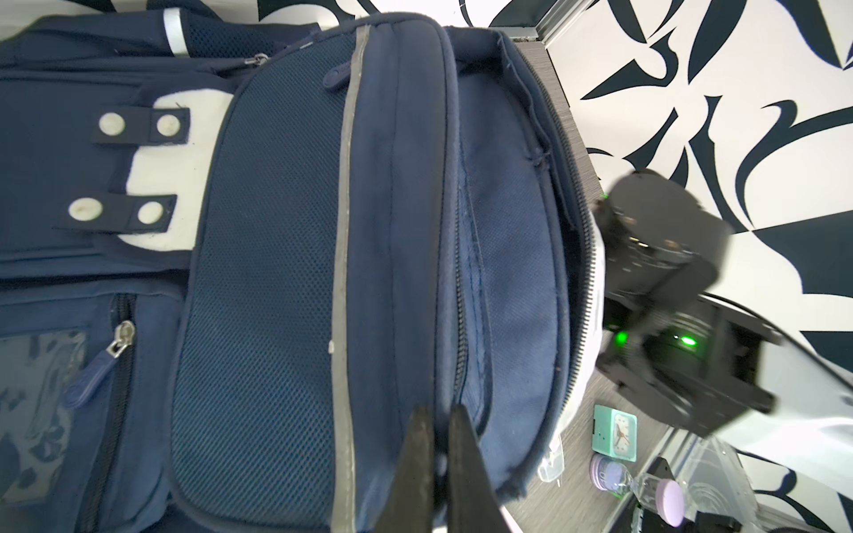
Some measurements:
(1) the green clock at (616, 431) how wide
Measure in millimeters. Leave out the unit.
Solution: 69
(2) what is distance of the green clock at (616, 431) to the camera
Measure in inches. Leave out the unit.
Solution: 17.1
